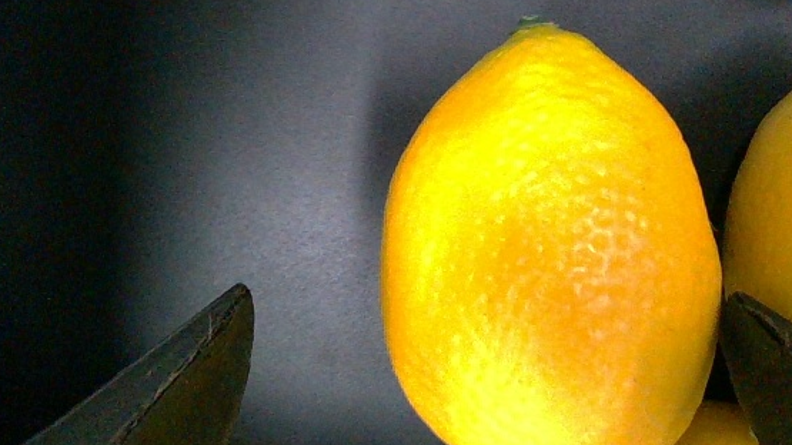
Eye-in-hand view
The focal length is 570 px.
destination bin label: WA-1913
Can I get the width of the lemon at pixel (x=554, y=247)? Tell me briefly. Edge to edge, the lemon at pixel (x=554, y=247) spans 6.7 cm.
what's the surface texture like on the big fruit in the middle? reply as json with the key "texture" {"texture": "dimpled"}
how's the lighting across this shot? it's uneven, with a bright glare in the middle and deep shadow down the left side.
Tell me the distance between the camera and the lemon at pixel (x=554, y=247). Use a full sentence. The estimated depth of the lemon at pixel (x=554, y=247) from the camera is 8.1 cm.
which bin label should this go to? WA-1913
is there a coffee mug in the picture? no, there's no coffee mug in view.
